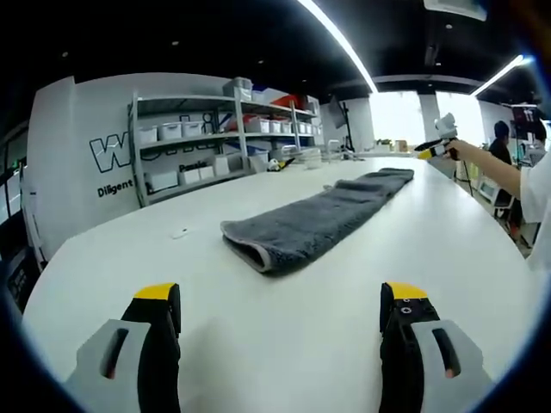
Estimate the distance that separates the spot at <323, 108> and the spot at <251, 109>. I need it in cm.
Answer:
I get 359.4 cm.
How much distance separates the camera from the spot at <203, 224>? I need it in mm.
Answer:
The depth is 374 mm.
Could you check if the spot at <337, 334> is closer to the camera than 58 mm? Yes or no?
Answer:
No.
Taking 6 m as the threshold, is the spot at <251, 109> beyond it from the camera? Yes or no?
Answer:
No.
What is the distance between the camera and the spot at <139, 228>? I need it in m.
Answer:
Estimated at 0.402 m.
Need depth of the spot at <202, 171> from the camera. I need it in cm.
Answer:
I'd say 233.1 cm.
